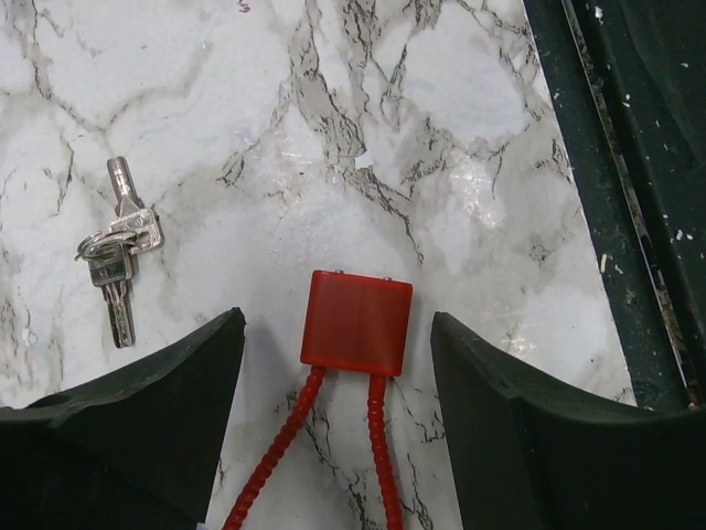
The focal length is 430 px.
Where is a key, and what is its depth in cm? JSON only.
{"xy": [136, 218], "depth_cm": 16.6}
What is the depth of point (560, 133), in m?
0.157
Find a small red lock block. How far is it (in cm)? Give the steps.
Location: (356, 314)
Opposite edges: (307, 316), (406, 330)
Apparent span = sqrt((406 - 307)^2 + (330 - 316)^2) = 100 px
True span: about 3.2 cm
Distance from the camera = focal length * true span / apparent span = 430 * 3.2 / 100 = 13.8 cm
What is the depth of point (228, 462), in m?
0.103
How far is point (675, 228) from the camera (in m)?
0.151
